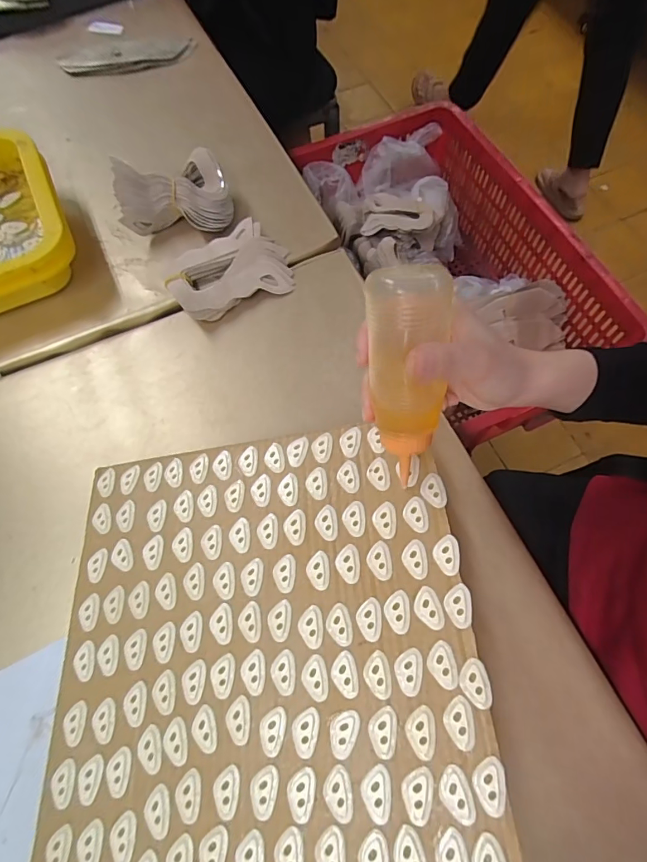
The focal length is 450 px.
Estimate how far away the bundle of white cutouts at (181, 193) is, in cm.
48.5
